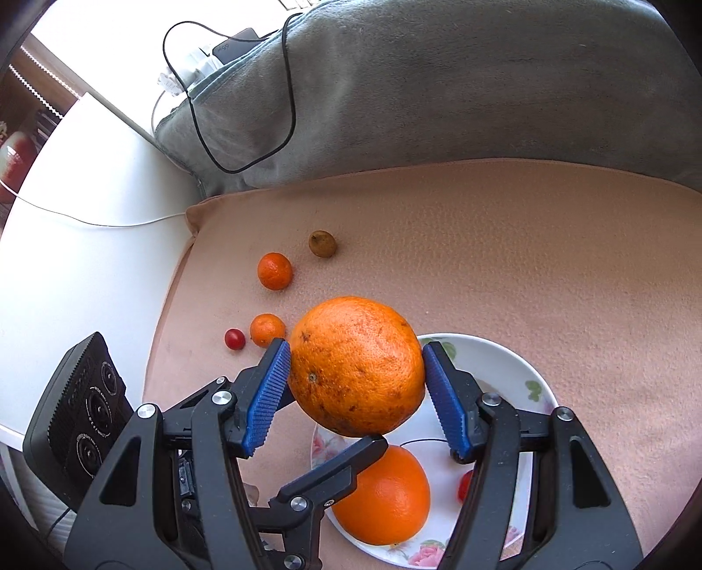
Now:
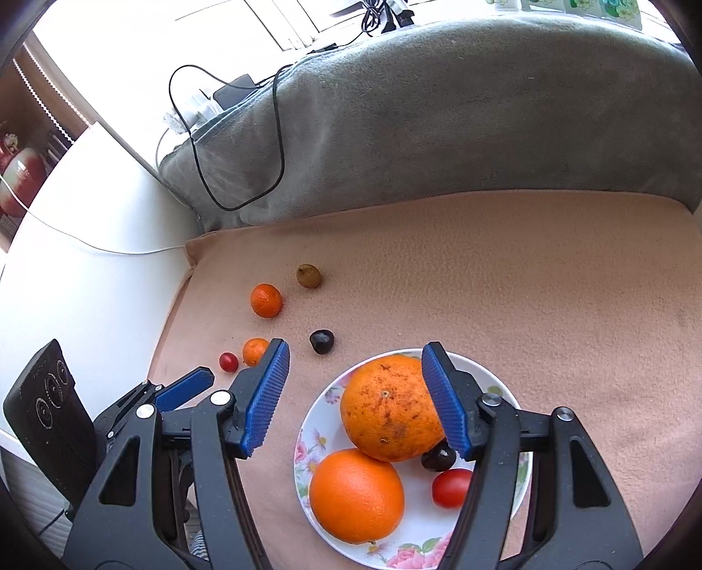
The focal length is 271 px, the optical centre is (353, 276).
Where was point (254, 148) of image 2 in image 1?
[260, 104]
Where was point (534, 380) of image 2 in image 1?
[568, 372]
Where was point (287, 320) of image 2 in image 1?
[299, 293]
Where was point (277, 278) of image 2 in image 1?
[287, 246]
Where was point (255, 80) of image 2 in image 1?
[259, 34]
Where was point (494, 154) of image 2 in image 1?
[535, 121]
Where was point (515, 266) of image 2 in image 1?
[552, 244]
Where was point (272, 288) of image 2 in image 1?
[282, 257]
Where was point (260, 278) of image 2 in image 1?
[268, 246]
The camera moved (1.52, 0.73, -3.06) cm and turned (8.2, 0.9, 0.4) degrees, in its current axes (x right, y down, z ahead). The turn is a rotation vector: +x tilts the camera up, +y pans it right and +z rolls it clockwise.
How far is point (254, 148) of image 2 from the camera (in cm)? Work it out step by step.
Same point in image 1: (260, 104)
Lens distortion: too large to triangulate
Depth ~ 27.6 cm
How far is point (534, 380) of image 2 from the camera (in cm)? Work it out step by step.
Same point in image 1: (568, 372)
Lens distortion: too large to triangulate
Depth ~ 16.1 cm
